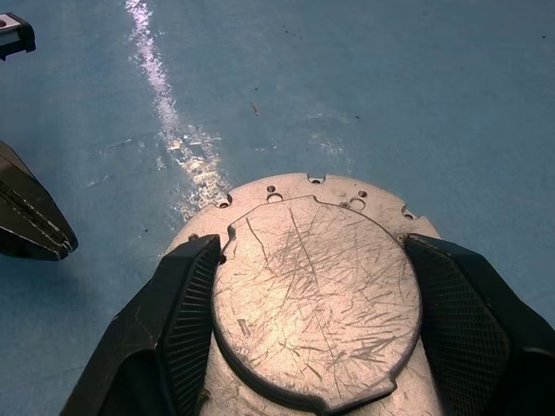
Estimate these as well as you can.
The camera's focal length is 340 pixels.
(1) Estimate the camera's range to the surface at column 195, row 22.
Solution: Approx. 24.3 centimetres
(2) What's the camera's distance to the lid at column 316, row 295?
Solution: Approx. 8.8 centimetres
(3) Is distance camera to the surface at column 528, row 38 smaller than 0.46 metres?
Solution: Yes
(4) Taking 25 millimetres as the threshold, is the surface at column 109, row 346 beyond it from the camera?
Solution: Yes
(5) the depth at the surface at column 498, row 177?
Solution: Approx. 17.4 centimetres
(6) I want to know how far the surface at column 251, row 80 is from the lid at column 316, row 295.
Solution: Approx. 16.3 centimetres
